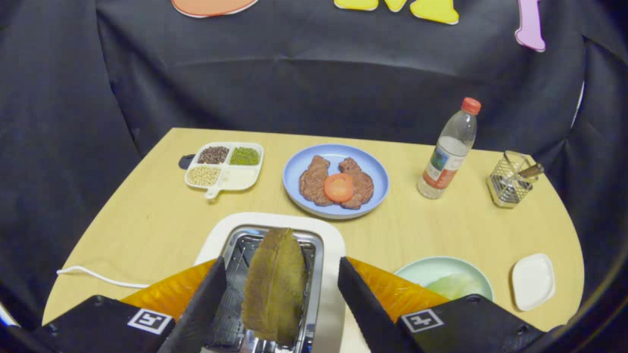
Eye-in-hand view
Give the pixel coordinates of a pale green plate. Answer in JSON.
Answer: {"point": [423, 270]}
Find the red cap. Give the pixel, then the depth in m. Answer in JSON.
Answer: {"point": [471, 106], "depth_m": 0.323}
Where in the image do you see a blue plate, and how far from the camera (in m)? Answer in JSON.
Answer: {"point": [378, 178], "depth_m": 0.483}
